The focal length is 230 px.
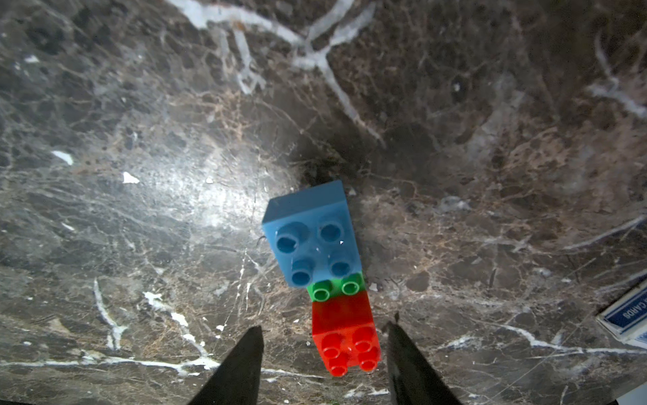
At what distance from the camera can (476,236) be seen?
5.35 inches

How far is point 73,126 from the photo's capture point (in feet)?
0.330

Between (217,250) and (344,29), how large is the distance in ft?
0.400

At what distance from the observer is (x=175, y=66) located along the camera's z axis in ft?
0.301

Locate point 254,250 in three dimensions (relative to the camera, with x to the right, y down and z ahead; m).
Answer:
(-0.039, 0.024, 0.136)

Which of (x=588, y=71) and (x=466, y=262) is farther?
(x=466, y=262)

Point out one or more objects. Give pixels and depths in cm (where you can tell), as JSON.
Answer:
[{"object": "card box", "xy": [627, 315]}, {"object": "blue brick", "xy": [312, 236], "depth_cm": 8.4}, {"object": "blue block", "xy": [326, 266], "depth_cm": 9.0}, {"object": "green bar", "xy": [336, 287], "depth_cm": 12.1}]

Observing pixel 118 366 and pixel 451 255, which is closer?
pixel 451 255

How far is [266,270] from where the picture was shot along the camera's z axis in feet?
0.471

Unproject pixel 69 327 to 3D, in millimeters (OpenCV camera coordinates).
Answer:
(-181, 80, 163)

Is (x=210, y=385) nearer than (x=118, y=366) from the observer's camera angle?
Yes

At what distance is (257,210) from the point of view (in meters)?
0.123

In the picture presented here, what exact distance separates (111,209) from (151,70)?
0.073m

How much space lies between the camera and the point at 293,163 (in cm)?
11.2

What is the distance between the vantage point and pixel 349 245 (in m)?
0.086

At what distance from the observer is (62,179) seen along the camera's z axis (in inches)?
4.40

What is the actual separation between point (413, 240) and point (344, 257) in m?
0.068

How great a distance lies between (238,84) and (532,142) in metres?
0.140
